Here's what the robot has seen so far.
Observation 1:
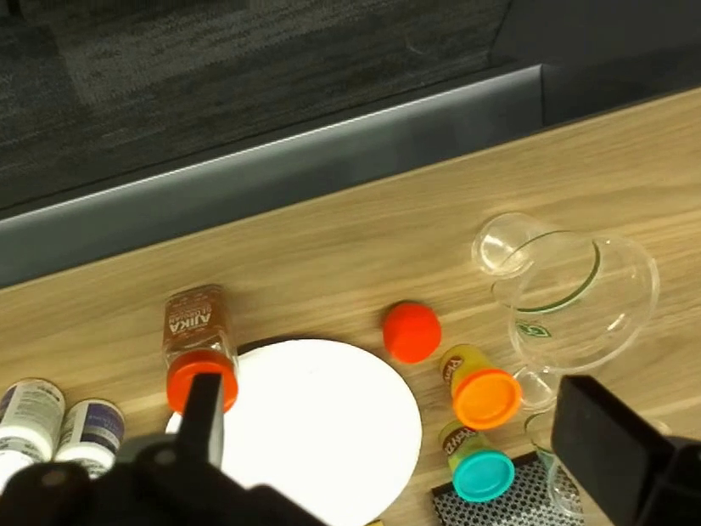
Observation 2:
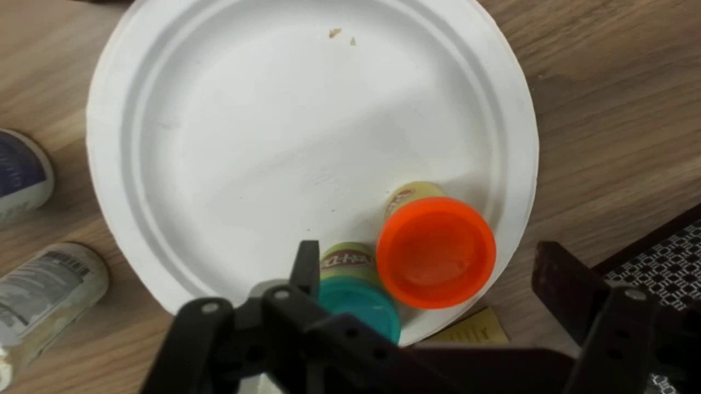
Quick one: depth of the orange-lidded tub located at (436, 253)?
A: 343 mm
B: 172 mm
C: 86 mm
B
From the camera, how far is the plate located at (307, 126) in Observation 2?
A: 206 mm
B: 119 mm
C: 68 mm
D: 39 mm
A
